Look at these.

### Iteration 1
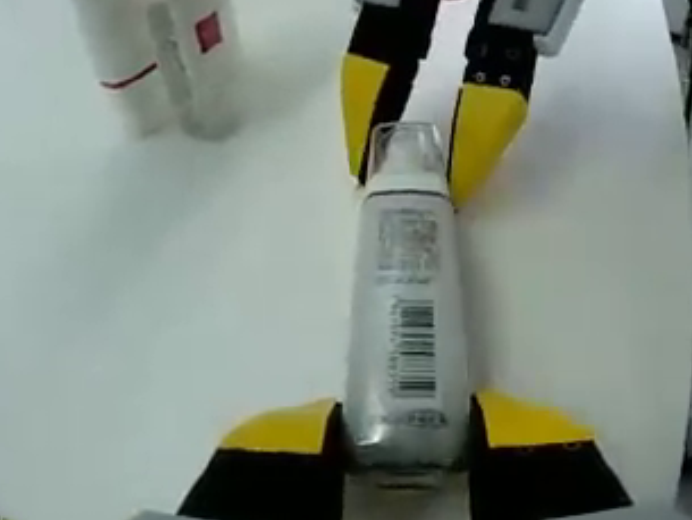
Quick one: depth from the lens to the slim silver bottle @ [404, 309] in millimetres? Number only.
120
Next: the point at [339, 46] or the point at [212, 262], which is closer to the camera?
point at [212, 262]
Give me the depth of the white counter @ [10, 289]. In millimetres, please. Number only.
172

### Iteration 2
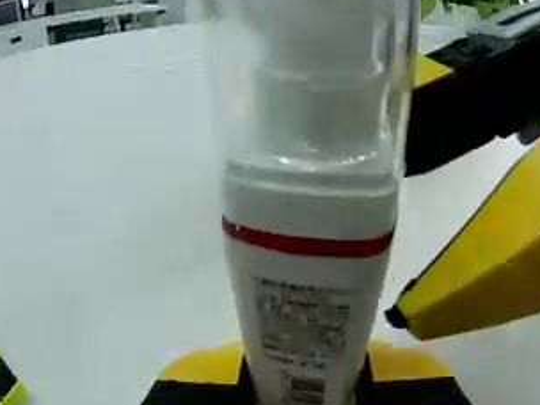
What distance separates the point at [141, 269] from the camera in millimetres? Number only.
165
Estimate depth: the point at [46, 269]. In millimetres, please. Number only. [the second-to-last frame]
178

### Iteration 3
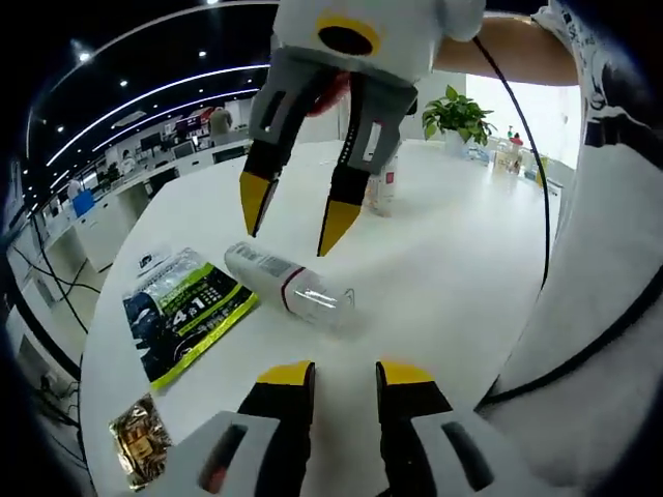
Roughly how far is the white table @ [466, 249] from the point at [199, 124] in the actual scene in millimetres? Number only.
4871
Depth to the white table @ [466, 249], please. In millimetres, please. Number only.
221
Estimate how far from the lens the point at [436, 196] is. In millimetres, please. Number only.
357

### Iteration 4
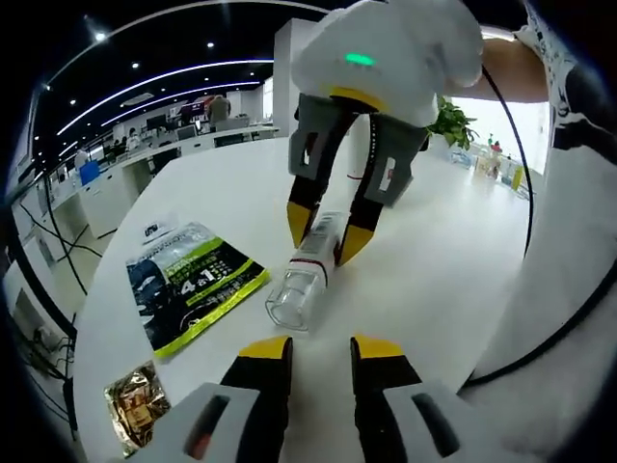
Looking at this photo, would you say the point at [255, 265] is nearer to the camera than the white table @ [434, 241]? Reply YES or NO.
YES
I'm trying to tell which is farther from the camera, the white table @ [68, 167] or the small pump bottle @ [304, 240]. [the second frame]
white table

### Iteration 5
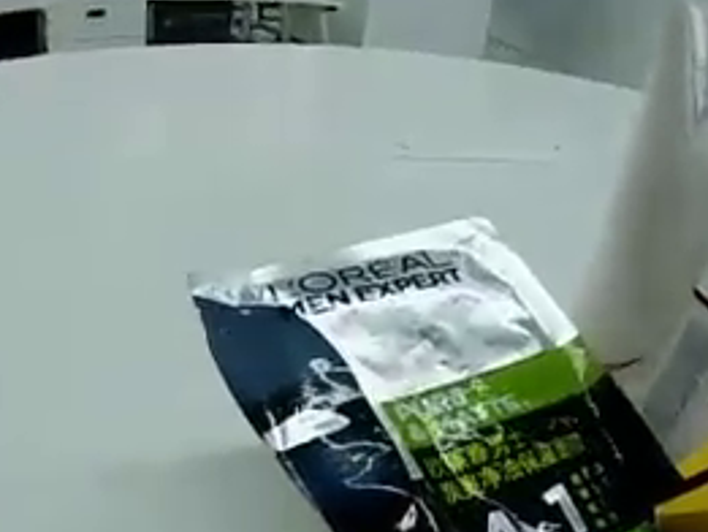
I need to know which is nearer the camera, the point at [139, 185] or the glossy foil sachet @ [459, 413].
glossy foil sachet @ [459, 413]
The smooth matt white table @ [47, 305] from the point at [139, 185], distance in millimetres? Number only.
151
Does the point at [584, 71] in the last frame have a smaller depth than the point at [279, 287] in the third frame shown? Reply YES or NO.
NO

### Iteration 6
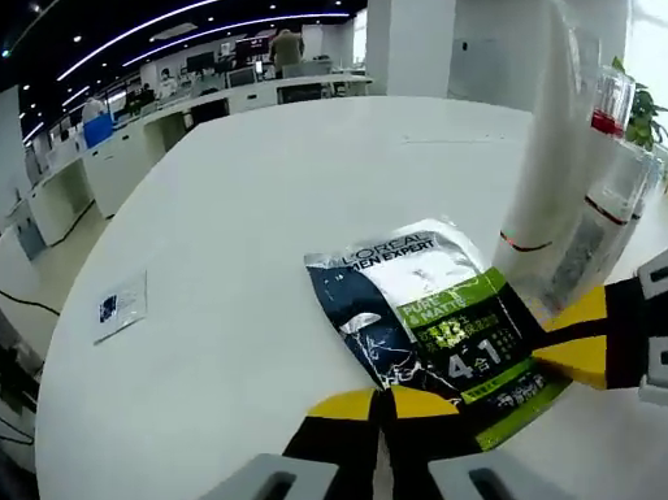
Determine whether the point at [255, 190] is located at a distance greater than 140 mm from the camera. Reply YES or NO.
YES
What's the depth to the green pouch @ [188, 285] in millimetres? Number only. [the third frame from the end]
152
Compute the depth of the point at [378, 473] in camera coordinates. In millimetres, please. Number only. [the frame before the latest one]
136
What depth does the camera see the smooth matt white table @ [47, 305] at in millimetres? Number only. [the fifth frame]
258
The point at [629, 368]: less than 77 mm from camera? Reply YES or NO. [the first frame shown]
NO
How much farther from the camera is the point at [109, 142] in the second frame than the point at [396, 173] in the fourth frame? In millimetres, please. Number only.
157
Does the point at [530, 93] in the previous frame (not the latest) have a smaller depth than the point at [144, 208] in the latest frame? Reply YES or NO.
NO
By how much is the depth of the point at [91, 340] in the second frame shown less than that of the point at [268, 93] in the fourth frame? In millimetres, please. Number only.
4210
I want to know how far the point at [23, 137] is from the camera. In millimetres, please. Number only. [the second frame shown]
293
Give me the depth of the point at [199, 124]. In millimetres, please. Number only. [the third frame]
3000
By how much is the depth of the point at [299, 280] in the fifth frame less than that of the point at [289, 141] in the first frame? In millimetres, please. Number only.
37
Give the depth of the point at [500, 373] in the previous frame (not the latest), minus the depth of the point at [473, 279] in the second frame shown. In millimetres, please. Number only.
114
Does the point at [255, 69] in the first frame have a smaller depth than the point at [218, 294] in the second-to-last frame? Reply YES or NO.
NO
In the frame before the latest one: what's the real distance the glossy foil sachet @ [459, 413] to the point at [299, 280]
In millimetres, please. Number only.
64
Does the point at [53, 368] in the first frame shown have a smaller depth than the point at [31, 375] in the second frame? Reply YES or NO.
NO
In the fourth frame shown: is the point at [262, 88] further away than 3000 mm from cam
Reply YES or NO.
YES
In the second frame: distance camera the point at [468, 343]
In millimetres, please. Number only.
127
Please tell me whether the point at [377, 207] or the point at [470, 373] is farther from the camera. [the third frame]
point at [377, 207]
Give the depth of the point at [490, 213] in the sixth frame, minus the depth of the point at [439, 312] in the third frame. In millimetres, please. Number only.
78
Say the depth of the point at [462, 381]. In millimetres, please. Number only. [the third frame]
107
